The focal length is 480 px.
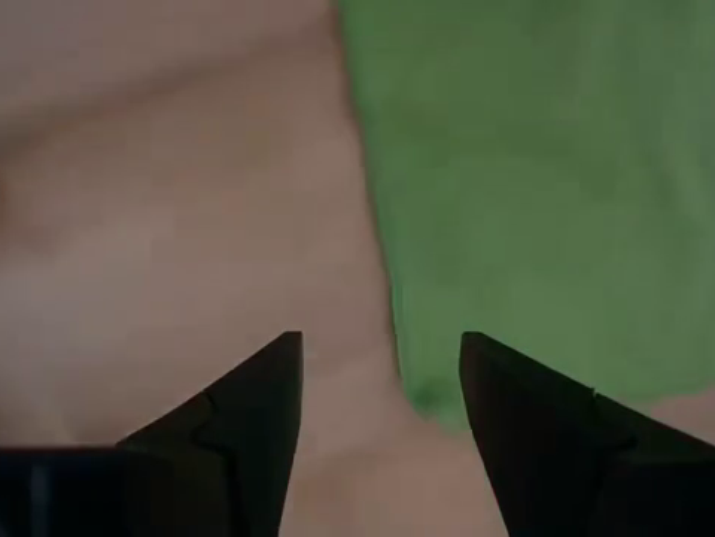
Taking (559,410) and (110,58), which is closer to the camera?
(559,410)

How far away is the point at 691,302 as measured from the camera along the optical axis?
251mm

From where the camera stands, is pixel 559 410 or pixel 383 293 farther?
pixel 383 293

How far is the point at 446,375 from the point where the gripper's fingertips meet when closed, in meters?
0.130

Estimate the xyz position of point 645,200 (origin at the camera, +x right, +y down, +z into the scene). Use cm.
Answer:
(13.6, -3.2, 23.1)

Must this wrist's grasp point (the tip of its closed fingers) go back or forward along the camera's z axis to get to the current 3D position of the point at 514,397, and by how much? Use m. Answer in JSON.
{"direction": "back", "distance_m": 0.031}

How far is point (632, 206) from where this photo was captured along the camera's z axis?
0.756ft

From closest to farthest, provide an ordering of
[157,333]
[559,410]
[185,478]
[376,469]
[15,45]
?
1. [185,478]
2. [559,410]
3. [15,45]
4. [157,333]
5. [376,469]

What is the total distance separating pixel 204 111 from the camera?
18.1cm

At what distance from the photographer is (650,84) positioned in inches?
8.54

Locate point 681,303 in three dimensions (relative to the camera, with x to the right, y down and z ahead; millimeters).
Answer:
(167, 18, 250)

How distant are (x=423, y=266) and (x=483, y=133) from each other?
62 millimetres

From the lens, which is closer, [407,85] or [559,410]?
[559,410]

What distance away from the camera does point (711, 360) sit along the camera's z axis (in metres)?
0.264

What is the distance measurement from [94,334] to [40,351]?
2.2 centimetres

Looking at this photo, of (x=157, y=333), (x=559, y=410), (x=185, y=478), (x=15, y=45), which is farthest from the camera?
(x=157, y=333)

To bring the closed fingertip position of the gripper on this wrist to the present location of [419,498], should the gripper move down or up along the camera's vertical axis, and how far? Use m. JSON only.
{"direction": "down", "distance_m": 0.098}

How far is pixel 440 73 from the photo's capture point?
0.644ft

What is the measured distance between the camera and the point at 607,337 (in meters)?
0.246

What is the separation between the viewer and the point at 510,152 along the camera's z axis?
0.211 meters

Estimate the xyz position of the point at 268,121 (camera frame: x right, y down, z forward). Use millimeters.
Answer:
(-35, -57, 187)

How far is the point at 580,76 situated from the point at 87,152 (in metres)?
0.203

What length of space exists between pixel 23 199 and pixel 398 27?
157 millimetres

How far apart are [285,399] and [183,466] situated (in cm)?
4.1

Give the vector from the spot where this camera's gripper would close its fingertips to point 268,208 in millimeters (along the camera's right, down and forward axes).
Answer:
(-43, -45, 85)

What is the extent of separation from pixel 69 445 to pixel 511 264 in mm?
209

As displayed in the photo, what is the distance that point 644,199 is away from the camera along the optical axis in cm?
23.1
